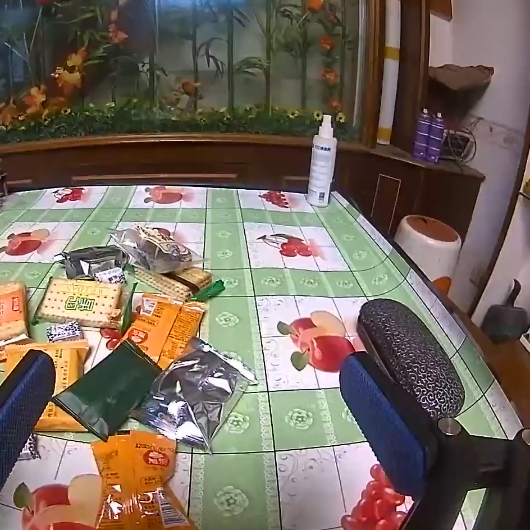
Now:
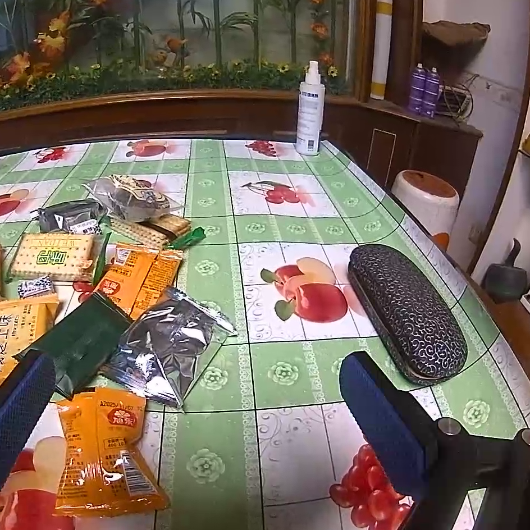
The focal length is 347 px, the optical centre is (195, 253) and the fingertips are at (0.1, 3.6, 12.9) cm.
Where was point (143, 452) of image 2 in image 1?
[173, 488]
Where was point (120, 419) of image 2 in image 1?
[155, 460]
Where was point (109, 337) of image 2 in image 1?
[140, 383]
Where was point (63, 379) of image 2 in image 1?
[98, 422]
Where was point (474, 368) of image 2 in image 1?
[470, 411]
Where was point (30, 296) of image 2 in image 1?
[59, 340]
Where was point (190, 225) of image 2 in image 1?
[211, 278]
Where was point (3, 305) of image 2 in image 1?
[32, 347]
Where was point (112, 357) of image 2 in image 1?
[143, 402]
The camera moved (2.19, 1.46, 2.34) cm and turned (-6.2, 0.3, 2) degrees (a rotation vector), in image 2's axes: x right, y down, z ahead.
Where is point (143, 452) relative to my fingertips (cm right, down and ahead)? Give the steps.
Match in image 1: (173, 488)
Lens distortion: too large to triangulate
Depth by eye ≈ 18.8 cm
Right of the camera ≈ -3.3 cm
Down from the camera ≈ 12.3 cm
Offset = (right, down, depth) - fingertips = (-3.3, 12.3, 18.8) - (0.1, 3.6, 12.9) = (-3.4, 8.7, 5.9) cm
Would closing now pinch that exact spot? no
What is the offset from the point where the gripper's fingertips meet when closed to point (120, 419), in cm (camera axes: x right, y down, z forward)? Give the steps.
Match in image 1: (155, 460)
Lens distortion: too large to triangulate
Depth by eye ≈ 18.8 cm
Right of the camera ≈ -4.5 cm
Down from the camera ≈ 10.0 cm
Offset = (right, down, depth) - fingertips = (-4.5, 10.0, 18.8) - (0.1, 3.6, 12.9) = (-4.6, 6.4, 5.9) cm
Would closing now pinch that exact spot? no
